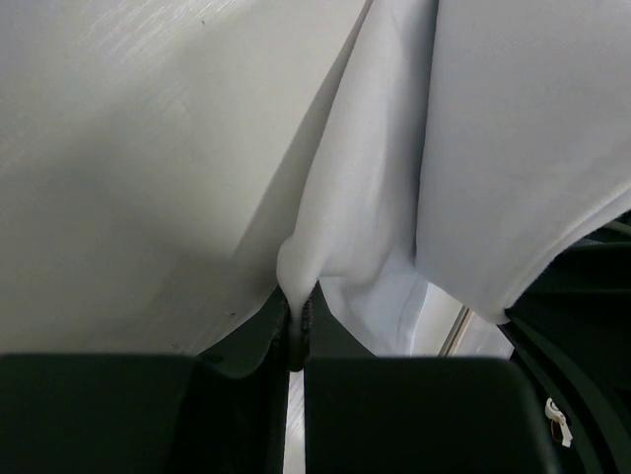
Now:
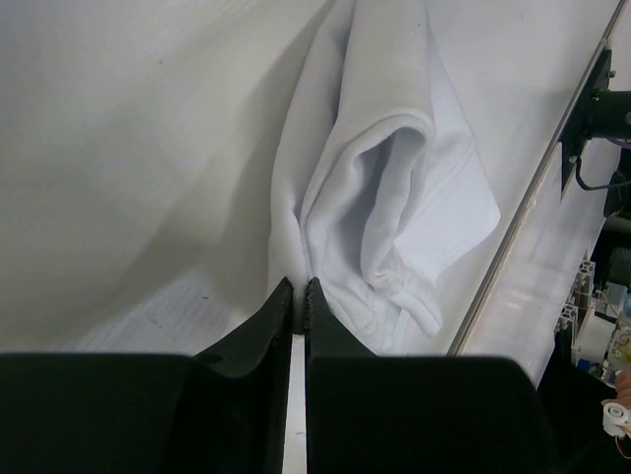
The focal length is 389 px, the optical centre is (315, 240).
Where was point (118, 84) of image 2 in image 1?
[157, 49]
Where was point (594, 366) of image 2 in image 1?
hidden
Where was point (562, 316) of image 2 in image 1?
hidden
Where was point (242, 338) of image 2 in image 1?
on the gripper
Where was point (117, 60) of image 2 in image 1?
[158, 16]
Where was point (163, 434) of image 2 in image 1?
on the gripper
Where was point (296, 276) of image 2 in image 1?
moved
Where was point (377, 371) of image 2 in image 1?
on the gripper
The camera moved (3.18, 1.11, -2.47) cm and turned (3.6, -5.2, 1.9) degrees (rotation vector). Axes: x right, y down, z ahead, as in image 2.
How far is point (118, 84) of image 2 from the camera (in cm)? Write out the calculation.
Match in image 1: (157, 49)
Lens distortion: small
Corrected for the turn = (157, 49) rotated by (-3.6, 5.2, -1.9) degrees = (195, 88)
Shift in x = 195 - 118 = 77 px
Pixels from centre = 195 - 315 = -120 px
Depth = (focal length · move right - pixels from centre · move ahead) / shift = (389 · 3.18 - (-120) · (-2.47)) / 77 = (1237.02 - 296.4) / 77 = 940.62 / 77 = 12.2 cm
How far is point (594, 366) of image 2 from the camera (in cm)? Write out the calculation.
Match in image 1: hidden, so can't triangulate
Estimated depth ≈ 93.1 cm
